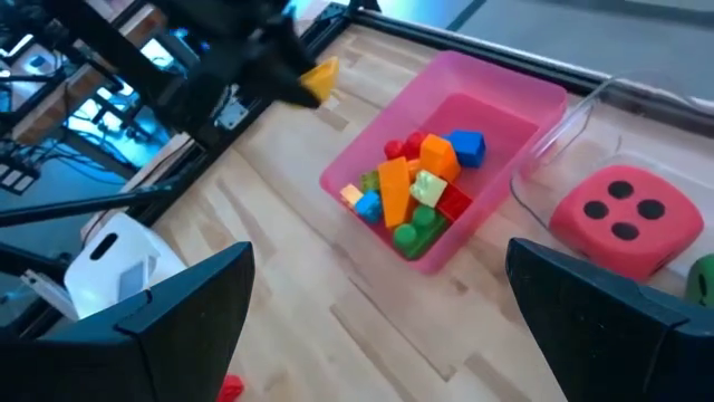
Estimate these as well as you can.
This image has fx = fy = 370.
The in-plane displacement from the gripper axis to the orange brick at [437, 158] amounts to 83 millimetres to the right and 45 millimetres down.
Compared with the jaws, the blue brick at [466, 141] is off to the right.
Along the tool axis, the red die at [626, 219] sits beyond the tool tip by 168 millimetres.
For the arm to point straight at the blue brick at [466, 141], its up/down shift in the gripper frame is 32 millimetres down.
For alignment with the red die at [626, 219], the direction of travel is right.
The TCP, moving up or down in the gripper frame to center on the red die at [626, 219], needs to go 59 millimetres down.
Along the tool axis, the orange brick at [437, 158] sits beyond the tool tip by 312 millimetres.
